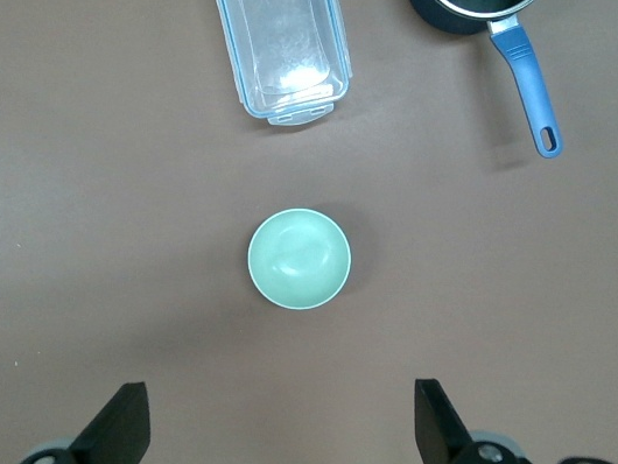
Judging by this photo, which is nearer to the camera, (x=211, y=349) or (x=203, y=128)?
(x=203, y=128)

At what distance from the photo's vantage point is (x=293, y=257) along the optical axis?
631 mm

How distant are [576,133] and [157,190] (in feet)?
1.91

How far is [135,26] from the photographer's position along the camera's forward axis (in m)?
0.60

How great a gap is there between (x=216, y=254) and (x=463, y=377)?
39.9cm

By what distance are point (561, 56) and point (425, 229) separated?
29.4 cm

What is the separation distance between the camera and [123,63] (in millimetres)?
605

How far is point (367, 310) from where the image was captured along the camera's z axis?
648 mm

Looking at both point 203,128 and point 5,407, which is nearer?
point 203,128

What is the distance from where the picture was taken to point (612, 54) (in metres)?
0.59

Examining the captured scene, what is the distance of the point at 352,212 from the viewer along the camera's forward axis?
63.2 centimetres

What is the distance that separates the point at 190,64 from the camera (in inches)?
23.81

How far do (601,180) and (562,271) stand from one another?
5.37 inches

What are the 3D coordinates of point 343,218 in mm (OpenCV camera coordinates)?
(48, -19, 633)

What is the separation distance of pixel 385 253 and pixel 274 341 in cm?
20.4

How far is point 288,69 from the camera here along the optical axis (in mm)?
556

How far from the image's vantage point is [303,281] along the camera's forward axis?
63.0 centimetres

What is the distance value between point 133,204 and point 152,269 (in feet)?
0.32

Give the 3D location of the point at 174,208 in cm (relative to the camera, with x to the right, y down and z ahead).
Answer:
(-18.8, -3.4, 63.3)

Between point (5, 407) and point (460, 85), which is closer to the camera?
point (460, 85)

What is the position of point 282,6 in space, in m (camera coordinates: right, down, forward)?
(-0.032, -0.280, 0.553)
